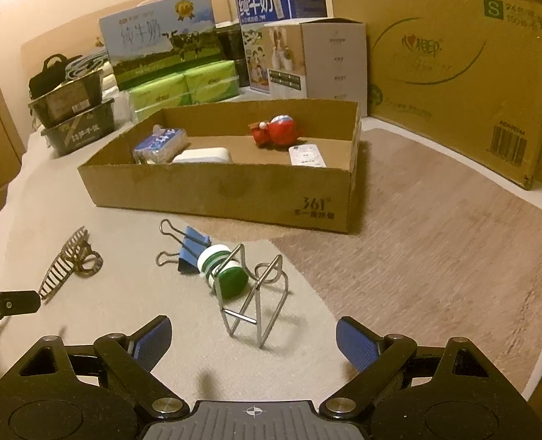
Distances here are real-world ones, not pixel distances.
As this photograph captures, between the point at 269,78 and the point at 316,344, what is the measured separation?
1.595 feet

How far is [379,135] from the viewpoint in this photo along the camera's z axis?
0.44 m

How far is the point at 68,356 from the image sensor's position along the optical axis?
68 millimetres

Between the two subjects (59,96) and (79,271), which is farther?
(59,96)

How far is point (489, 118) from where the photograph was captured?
12.31 inches

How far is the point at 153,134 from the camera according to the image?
46.2 cm

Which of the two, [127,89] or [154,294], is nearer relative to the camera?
[154,294]

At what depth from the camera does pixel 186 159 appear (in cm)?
27.9

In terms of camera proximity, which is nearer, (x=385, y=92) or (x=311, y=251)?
(x=311, y=251)

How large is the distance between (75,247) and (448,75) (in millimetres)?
539

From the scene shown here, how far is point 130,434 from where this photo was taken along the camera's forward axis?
0.04 m

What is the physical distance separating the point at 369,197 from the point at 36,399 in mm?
321

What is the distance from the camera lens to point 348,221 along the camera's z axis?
26.4cm

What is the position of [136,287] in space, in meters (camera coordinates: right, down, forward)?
(-0.121, 0.060, 0.242)

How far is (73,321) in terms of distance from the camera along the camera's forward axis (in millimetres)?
213

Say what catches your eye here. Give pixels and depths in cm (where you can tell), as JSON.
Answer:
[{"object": "brown mat", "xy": [432, 261], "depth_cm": 23.3}, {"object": "small green-and-white jar", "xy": [223, 270], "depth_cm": 21.2}, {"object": "blue binder clip", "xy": [187, 249], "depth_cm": 24.9}, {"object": "large cardboard box", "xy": [452, 75], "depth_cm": 33.2}, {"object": "wire rack", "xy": [255, 296]}, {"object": "shallow cardboard box", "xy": [215, 191], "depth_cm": 28.2}]

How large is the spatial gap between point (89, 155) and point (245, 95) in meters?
0.40

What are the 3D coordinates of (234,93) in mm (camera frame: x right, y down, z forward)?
(-87, -319, 689)
